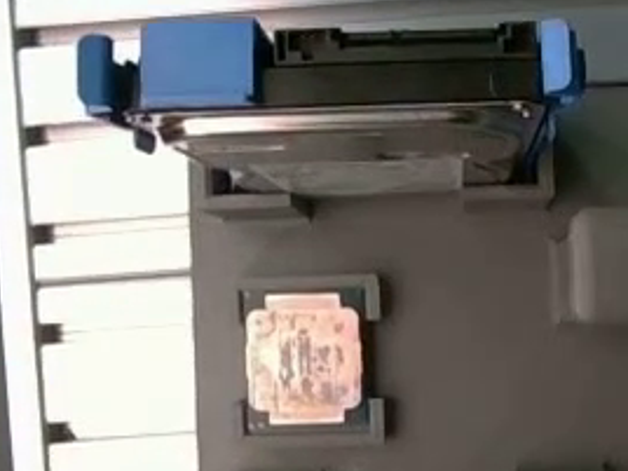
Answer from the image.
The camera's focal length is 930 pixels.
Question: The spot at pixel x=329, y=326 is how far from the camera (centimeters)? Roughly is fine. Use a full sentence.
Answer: The spot at pixel x=329, y=326 appears at a camera distance of 35 cm.

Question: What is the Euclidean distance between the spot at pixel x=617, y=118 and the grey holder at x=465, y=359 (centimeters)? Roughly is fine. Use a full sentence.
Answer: A straight line from the spot at pixel x=617, y=118 to the grey holder at x=465, y=359 would be 11 cm long.

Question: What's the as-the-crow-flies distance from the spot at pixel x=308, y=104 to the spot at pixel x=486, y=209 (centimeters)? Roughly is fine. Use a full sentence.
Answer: The estimated distance from the spot at pixel x=486, y=209 to the spot at pixel x=308, y=104 is 14 cm.

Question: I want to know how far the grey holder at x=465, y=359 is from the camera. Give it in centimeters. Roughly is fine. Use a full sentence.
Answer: The grey holder at x=465, y=359 has a depth from the camera of 35 cm.

